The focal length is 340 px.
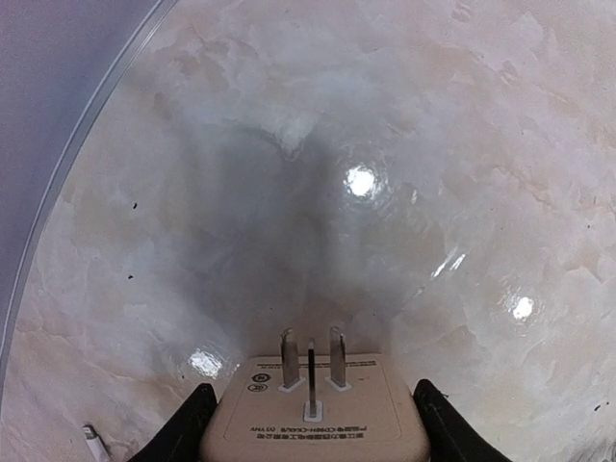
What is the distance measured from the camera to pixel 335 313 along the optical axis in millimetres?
115

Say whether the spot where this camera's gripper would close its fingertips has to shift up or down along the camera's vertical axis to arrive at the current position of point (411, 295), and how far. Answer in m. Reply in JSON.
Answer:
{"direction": "up", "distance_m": 0.028}

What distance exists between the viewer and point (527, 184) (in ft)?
0.351

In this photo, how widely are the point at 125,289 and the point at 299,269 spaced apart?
0.069m

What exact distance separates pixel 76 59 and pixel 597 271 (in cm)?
24.6

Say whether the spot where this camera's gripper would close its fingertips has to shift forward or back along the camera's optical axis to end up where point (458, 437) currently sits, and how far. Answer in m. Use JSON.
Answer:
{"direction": "back", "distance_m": 0.032}

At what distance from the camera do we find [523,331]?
11.4 centimetres

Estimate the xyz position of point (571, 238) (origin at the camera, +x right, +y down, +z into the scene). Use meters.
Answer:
(0.105, 0.003, 0.108)

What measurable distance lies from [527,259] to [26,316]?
22.3 centimetres

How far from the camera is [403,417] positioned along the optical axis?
72 millimetres

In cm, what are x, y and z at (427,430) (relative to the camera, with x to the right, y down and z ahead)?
(3.0, 5.1, 7.3)

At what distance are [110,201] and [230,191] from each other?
4.9 cm

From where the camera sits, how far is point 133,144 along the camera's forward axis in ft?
0.363

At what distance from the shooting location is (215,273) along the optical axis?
4.53 inches

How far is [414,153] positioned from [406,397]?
0.247 feet

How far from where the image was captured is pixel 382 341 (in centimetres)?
11.6

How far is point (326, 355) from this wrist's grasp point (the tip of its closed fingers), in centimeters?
2.4

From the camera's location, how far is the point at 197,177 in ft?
0.365

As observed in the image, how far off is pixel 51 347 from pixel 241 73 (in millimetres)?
149

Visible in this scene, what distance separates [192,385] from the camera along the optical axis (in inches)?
4.78

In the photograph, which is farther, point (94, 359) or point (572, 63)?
point (94, 359)

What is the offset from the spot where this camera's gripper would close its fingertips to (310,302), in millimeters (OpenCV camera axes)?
(-1, -26, 21)

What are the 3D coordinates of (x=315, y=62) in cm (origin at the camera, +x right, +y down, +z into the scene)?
(0.2, -5.7, 10.5)
